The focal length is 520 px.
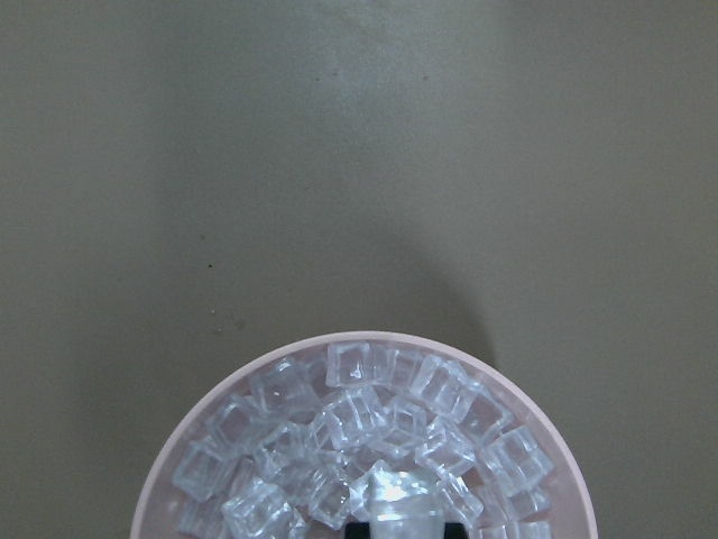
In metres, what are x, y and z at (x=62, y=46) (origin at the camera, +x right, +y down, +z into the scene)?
(-0.178, -0.132, 0.309)

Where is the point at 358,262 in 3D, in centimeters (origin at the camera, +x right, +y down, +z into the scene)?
(-0.1, -0.3, 31.3)

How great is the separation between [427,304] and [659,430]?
161 millimetres

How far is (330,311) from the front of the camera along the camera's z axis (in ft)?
1.025

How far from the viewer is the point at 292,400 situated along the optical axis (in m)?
0.245

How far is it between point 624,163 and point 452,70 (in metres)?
0.120

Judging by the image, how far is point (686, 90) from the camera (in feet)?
1.046

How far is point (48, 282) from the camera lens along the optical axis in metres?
0.307

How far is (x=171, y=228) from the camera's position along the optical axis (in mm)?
310

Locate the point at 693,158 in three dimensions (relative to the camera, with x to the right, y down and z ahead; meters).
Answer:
(0.205, -0.067, 0.319)

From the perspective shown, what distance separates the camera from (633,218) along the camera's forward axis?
0.317 metres

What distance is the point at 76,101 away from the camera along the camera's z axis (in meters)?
0.309

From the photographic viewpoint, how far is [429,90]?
1.032 ft

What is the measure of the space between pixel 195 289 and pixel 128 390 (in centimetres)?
7.2

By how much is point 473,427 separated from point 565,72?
0.219 m

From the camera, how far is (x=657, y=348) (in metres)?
0.317

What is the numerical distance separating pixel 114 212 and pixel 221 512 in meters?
0.180
